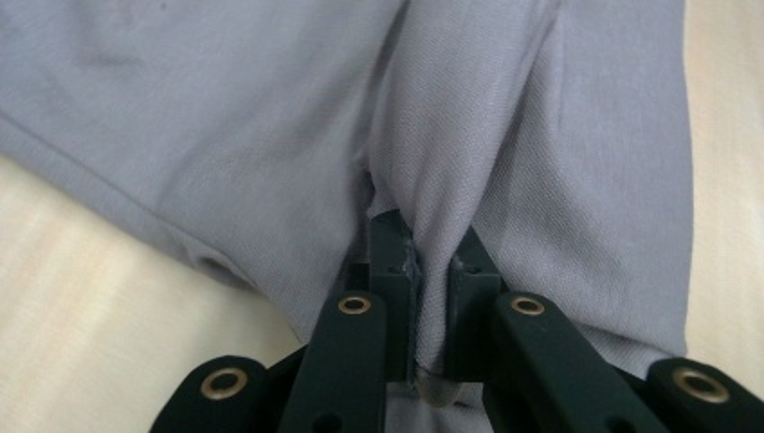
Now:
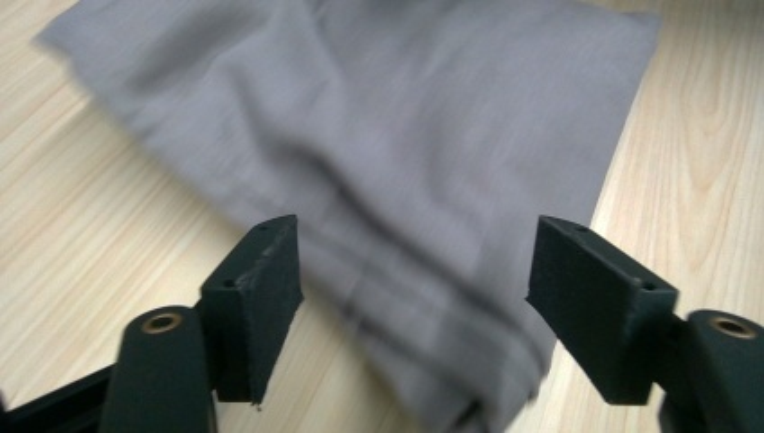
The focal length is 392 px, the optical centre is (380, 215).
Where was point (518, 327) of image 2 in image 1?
hidden
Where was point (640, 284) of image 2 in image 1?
on the gripper
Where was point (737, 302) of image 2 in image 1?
out of view
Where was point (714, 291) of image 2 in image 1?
out of view
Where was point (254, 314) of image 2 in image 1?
on the gripper
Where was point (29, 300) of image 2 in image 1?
out of view
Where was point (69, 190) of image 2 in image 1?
out of view
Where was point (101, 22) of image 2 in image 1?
out of view
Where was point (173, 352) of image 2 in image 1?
on the gripper
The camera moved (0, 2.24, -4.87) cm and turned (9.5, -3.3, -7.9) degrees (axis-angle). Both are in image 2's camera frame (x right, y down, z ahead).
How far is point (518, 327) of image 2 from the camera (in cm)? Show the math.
In image 1: hidden, so can't triangulate
Depth: about 13.0 cm
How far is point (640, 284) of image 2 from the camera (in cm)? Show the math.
In image 1: it moves with the camera, so can't triangulate
Depth: about 6.8 cm
